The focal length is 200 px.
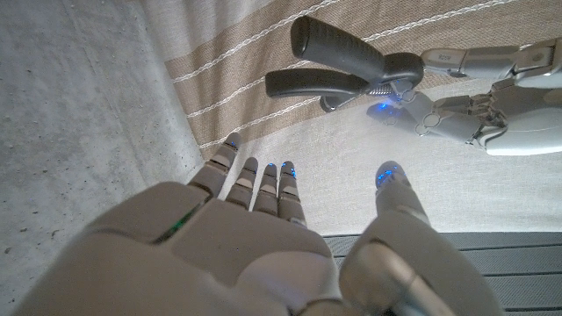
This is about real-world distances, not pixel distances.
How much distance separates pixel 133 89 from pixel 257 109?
34.2 centimetres

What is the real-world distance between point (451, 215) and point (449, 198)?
0.224 ft

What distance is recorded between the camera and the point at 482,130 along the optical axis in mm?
176

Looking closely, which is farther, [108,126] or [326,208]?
[326,208]

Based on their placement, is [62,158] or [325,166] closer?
[62,158]

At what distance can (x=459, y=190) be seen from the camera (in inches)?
25.68

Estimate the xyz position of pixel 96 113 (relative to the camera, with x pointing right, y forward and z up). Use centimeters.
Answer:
(-41.7, 43.6, 10.5)

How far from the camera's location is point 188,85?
62.0 centimetres

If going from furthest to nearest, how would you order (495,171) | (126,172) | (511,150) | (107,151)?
1. (495,171)
2. (126,172)
3. (107,151)
4. (511,150)

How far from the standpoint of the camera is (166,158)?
64.0 cm

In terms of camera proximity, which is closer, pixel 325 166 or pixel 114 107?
pixel 114 107

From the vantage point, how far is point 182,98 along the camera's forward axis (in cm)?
63.8

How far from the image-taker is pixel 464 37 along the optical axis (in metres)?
0.493

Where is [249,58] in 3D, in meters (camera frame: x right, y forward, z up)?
(-0.102, 0.582, 0.292)

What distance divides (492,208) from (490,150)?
725 mm

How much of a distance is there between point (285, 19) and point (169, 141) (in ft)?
1.649

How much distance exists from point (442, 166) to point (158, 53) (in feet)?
3.100

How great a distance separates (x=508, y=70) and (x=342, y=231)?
2.331 feet

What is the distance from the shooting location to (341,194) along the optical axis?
2.356 feet

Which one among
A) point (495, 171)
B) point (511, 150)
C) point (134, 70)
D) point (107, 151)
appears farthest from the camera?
point (495, 171)

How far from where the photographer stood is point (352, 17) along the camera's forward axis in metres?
0.509

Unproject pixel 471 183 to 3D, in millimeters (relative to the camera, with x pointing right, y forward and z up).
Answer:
(608, 637, -54)

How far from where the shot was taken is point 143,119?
22.09 inches
